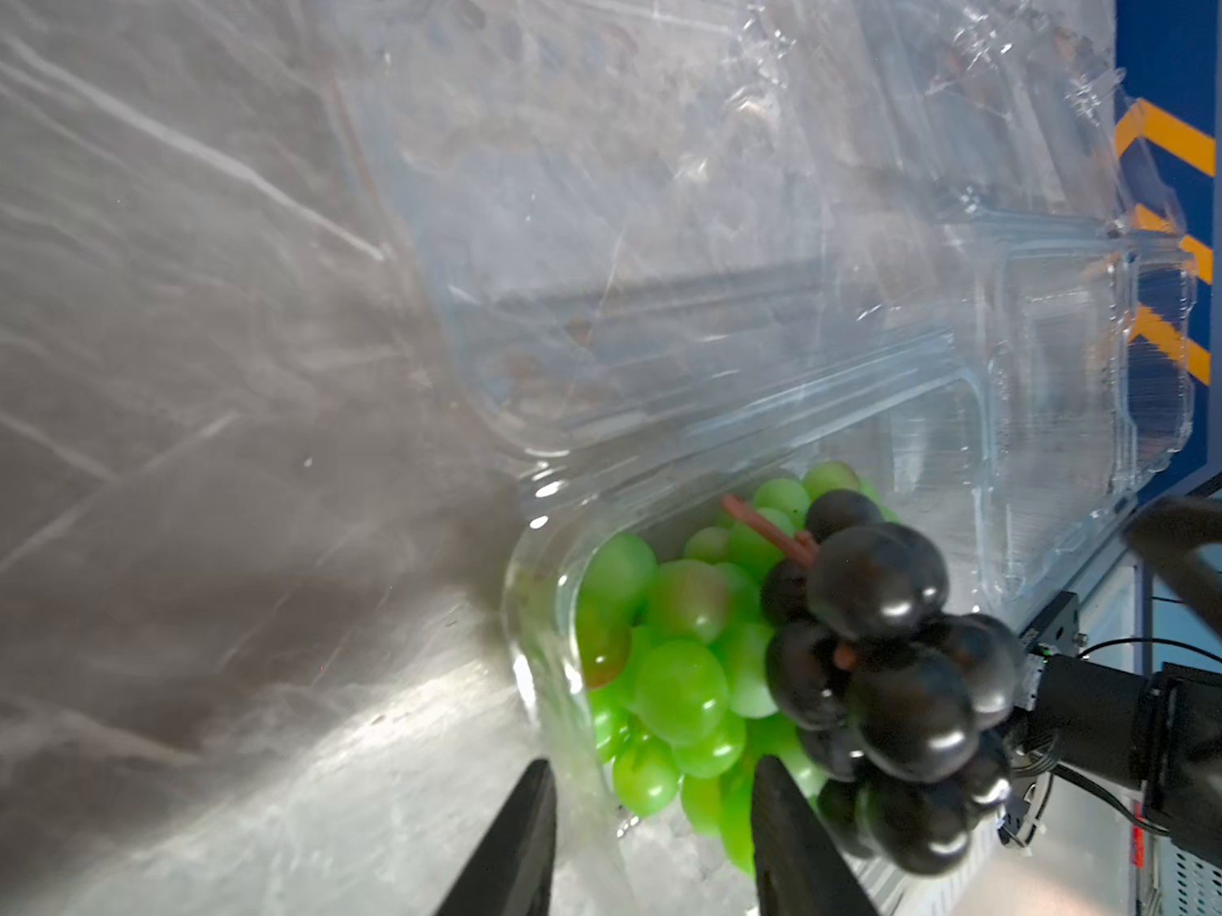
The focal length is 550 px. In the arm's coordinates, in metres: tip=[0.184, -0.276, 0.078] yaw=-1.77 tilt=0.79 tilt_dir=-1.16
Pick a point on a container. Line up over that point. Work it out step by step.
Container: pixel (765, 238)
Spot straight below the gripper: (509, 675)
Offset right in the image ≈ 0.097 m
Offset up in the image ≈ 0.126 m
Image right, in the arm's axes = (cos(yaw), sin(yaw)) = (cos(-1.77), sin(-1.77)) = (-0.198, -0.980)
Image up, in the arm's axes = (-sin(yaw), cos(yaw)) = (0.980, -0.198)
Move = offset right * image right + offset up * image up = 0.097 * (-0.198, -0.980) + 0.126 * (0.980, -0.198) = (0.104, -0.120) m
Goal = tip + move = (0.184, -0.276) + (0.104, -0.120) = (0.288, -0.396) m
Distance to move = sqrt(0.104^2 + (-0.120)^2) = 0.159 m
Already lined up (within 0.02 m)? 0.159 >= 0.02, so no
